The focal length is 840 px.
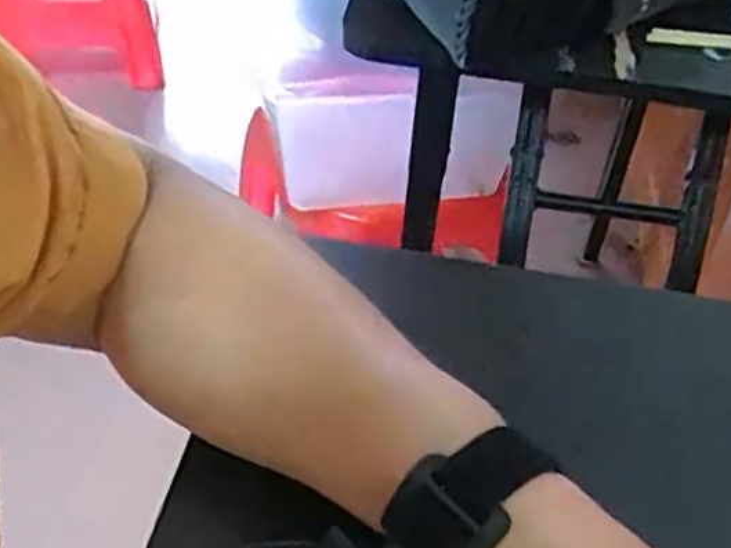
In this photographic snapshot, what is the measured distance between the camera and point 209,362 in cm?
31.3

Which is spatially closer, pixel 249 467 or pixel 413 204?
pixel 249 467

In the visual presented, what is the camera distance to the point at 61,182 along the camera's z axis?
0.298 meters

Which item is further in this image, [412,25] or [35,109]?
[412,25]

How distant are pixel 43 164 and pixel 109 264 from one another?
48mm

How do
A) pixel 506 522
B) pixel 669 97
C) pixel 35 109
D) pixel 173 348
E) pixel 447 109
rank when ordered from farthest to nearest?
pixel 447 109 → pixel 669 97 → pixel 173 348 → pixel 35 109 → pixel 506 522

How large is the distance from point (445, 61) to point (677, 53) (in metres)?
0.179

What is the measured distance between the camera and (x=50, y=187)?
0.295 m

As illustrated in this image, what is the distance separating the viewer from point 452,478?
0.246 m

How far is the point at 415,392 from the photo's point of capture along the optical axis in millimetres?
280

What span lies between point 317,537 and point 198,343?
0.279 feet

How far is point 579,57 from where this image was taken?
24.27 inches

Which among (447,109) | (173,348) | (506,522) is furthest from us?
(447,109)

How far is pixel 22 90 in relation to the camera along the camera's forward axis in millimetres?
293

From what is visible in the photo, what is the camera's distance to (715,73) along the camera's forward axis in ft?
2.073

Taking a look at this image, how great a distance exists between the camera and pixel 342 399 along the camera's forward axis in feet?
0.931

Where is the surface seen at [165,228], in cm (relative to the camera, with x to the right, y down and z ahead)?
(-7.6, -1.6, 33.4)

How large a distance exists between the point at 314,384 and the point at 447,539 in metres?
0.075

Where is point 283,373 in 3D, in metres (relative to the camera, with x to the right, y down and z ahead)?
(-0.028, 0.035, 0.292)

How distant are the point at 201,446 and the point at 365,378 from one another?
97 millimetres

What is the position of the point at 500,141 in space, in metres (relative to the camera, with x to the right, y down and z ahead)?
(0.139, -0.133, 0.865)

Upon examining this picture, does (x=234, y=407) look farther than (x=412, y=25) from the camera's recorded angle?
No

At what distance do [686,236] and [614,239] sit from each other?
65 mm
